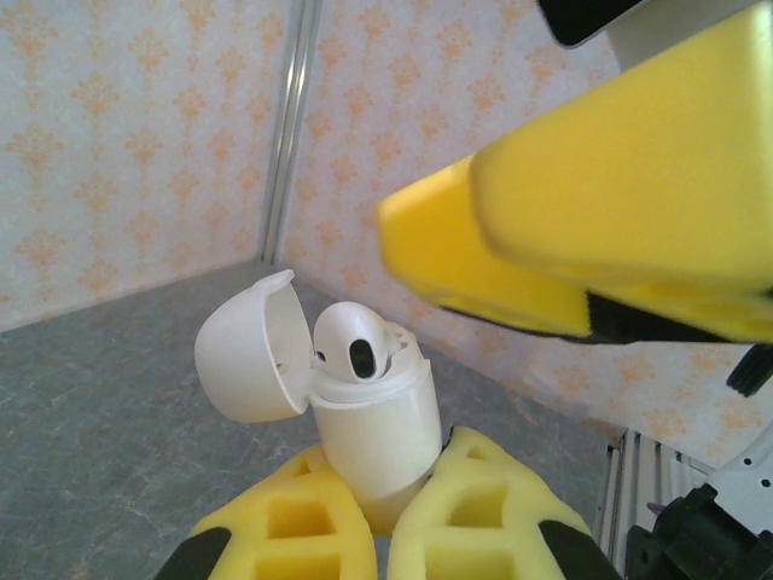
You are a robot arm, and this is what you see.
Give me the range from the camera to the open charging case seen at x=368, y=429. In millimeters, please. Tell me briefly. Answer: Close to 70 mm.
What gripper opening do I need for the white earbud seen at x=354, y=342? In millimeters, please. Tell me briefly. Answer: Roughly 13 mm.
